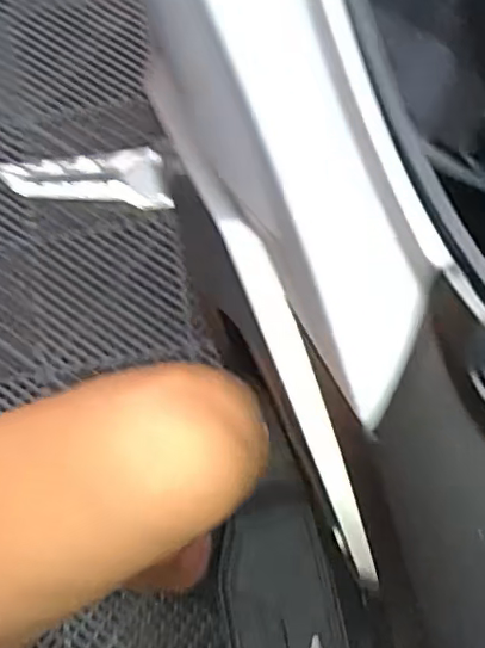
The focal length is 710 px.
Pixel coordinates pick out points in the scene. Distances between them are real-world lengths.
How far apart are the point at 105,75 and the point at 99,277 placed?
341 mm

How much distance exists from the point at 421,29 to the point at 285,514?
0.374 meters

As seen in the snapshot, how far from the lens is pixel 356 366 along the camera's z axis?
0.308 meters

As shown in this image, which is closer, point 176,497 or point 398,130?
point 398,130

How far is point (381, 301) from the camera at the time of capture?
11.51 inches

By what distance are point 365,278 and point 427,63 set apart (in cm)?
13.3

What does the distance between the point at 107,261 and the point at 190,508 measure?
715 mm

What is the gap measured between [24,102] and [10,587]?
94.0 cm

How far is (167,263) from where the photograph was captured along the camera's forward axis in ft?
3.312

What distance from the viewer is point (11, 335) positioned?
100.8cm

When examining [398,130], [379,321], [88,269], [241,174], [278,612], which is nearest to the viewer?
[398,130]

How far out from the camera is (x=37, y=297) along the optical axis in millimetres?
1029

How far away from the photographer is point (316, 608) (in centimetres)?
56.6

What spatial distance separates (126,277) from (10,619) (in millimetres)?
666

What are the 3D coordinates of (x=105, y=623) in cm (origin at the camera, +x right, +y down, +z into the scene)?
(-16.8, 36.8, 85.9)

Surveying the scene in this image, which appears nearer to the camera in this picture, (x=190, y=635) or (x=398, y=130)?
(x=398, y=130)

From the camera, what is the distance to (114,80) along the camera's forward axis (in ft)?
3.745

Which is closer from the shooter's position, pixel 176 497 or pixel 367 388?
pixel 367 388

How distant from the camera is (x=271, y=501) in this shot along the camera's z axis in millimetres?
579

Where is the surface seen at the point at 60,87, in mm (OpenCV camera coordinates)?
(-285, -368, 1161)

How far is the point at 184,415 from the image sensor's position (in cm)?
36.5

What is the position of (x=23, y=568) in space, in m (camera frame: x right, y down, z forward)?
(-0.114, 0.127, 0.367)

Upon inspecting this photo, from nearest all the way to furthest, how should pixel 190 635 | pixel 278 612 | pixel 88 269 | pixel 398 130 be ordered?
pixel 398 130 < pixel 278 612 < pixel 190 635 < pixel 88 269
